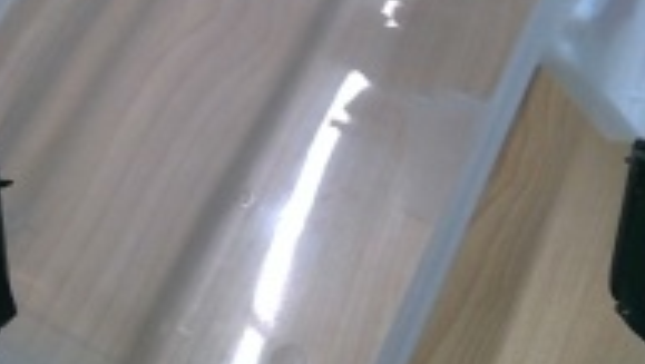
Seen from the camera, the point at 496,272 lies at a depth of 9.7 inches.
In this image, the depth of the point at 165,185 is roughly 10.5 inches.
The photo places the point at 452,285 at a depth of 9.6 inches.
